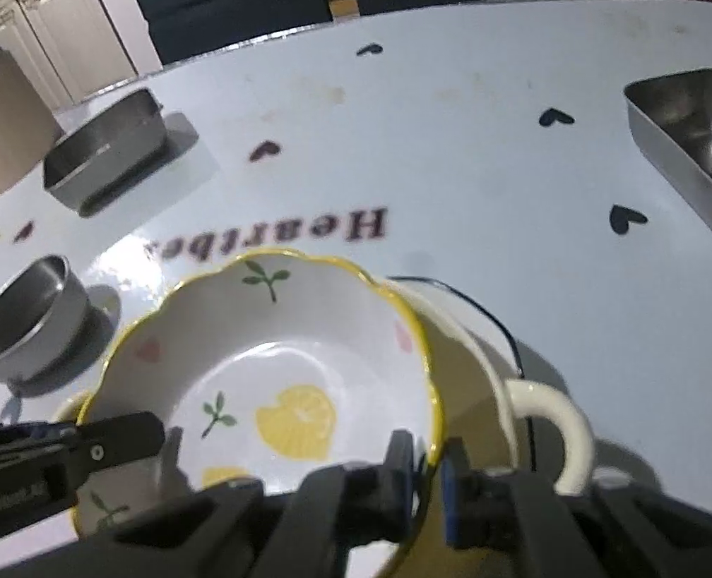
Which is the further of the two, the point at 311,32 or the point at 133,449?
the point at 311,32

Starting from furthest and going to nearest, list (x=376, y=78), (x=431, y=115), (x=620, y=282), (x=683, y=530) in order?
(x=376, y=78)
(x=431, y=115)
(x=620, y=282)
(x=683, y=530)

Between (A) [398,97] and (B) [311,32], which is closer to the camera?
(A) [398,97]

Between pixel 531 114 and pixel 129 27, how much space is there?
7.618 ft

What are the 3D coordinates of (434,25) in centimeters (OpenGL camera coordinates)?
(7.3, 27.8, -50.1)

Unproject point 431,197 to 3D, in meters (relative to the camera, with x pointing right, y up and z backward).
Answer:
(0.048, 0.059, -0.333)

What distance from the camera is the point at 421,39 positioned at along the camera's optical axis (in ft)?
1.589

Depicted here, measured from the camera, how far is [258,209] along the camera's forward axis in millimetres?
374

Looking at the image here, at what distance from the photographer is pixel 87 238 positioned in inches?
16.73

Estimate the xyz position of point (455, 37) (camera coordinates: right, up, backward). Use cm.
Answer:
(9.0, 25.2, -47.4)

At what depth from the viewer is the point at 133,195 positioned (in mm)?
441

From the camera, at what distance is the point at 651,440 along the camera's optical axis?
0.201 metres

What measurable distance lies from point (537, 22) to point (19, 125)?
61.5 cm

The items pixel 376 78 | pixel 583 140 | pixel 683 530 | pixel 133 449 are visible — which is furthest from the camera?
pixel 376 78

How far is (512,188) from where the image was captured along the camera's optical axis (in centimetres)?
32.1

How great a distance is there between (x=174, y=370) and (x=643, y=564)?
0.183 metres

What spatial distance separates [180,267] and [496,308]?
21.8 cm

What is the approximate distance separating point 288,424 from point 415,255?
15.2 cm

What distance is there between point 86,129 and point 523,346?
1.571 feet

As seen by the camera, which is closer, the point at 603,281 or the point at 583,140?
the point at 603,281

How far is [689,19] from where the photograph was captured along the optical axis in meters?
0.426

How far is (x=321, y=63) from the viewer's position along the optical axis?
1.643 feet

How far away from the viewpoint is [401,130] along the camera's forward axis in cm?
38.9
